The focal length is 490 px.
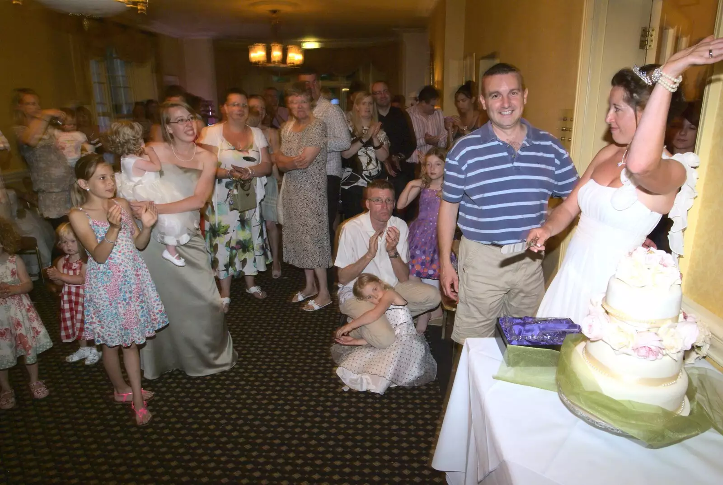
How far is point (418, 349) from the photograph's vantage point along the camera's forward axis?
2795 mm

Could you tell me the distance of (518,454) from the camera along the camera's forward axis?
3.45 feet

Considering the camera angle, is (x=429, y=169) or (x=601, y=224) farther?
(x=429, y=169)

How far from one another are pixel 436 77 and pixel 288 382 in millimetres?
6834

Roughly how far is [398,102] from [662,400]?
18.8 ft

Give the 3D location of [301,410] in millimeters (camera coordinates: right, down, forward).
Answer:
(-314, 881, 2555)

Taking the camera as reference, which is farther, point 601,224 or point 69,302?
point 69,302

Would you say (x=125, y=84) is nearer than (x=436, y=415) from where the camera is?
No

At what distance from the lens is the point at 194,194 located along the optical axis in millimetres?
2699

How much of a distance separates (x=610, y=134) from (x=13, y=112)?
17.9 feet

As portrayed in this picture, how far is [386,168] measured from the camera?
14.6 feet

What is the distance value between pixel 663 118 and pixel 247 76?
12.3 m

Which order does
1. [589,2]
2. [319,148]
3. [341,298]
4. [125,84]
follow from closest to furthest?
1. [589,2]
2. [341,298]
3. [319,148]
4. [125,84]

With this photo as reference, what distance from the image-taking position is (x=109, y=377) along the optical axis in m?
2.67

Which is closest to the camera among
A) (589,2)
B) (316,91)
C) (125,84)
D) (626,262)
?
(626,262)

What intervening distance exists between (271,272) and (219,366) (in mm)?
1797

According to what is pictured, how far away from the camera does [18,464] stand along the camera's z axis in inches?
86.7

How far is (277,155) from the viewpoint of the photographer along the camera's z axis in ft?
12.2

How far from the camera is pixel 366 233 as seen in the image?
306cm

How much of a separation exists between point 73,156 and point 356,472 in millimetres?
3914

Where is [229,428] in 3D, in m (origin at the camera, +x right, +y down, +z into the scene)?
(-0.66, 0.92, 2.41)

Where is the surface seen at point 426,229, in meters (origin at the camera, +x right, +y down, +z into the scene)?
(0.43, -0.08, 3.21)

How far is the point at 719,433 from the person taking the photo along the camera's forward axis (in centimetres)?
111
